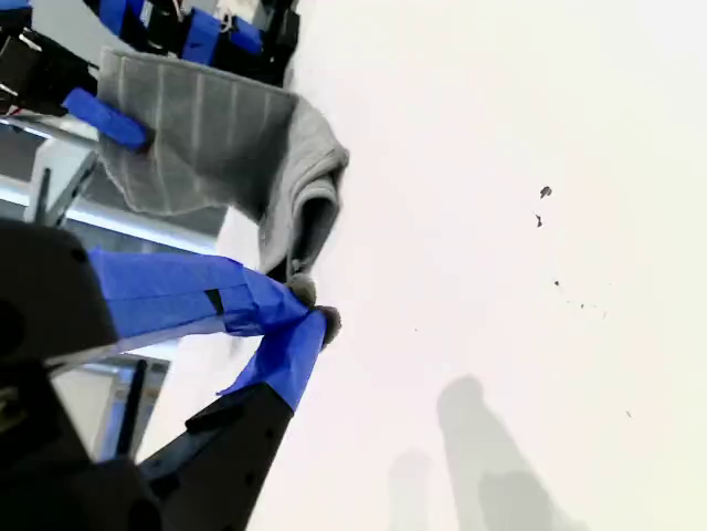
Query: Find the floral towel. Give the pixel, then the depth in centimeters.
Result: can't see any floral towel
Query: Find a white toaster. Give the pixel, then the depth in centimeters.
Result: no white toaster in view
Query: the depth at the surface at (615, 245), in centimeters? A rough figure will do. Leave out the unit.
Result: 12
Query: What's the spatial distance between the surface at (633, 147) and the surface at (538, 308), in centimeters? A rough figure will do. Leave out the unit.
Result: 5
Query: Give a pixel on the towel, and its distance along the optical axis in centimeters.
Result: (211, 145), 38 cm
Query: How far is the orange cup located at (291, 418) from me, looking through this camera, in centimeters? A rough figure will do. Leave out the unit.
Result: not visible
